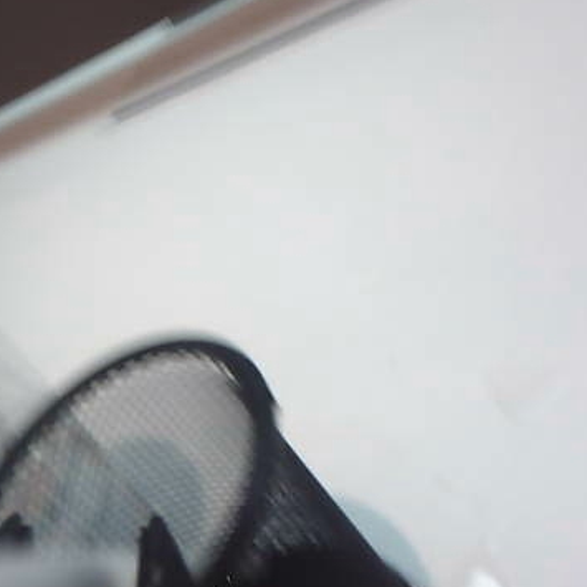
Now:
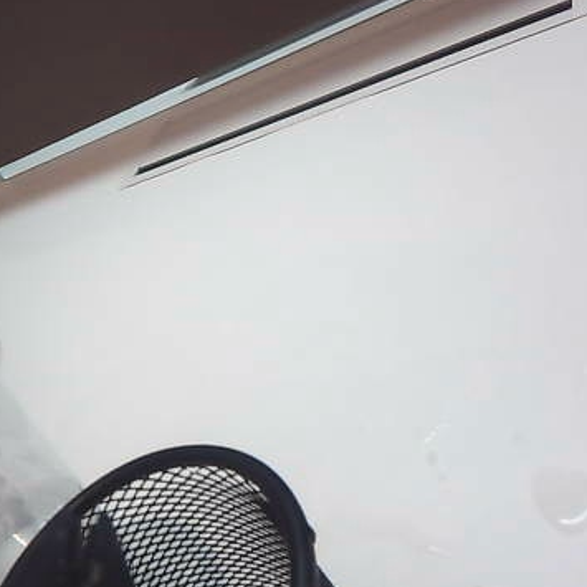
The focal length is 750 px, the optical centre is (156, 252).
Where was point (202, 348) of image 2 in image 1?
[181, 275]
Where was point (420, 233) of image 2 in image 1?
[393, 150]
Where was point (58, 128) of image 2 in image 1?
[36, 77]
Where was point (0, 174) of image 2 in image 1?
out of view
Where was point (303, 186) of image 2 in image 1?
[279, 115]
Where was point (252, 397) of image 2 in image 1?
[229, 317]
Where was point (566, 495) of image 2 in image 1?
[530, 379]
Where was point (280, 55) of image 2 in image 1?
out of view
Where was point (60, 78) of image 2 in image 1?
[35, 25]
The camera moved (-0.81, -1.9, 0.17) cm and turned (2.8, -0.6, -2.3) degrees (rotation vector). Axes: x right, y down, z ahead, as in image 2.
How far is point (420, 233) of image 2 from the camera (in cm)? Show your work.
Same point in image 1: (393, 150)
Lens distortion: small
With the camera's turn undone = (393, 150) rotated by (-2.8, 0.6, 2.3) degrees = (404, 197)
Disparity in y = 197 − 233 = -36 px
Pixels from centre = 197 − 252 = -55 px
Depth = (focal length × move down − pixels from centre × move ahead) ÷ disparity = (750 × (-1.9) − (-55) × 0.17) ÷ (-36) = (-1425 − (-9.35)) ÷ (-36) = -1415.65 ÷ (-36) = 39.3 cm
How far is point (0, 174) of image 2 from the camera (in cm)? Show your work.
Same point in image 1: out of view, so can't triangulate
Depth ≈ 98.1 cm
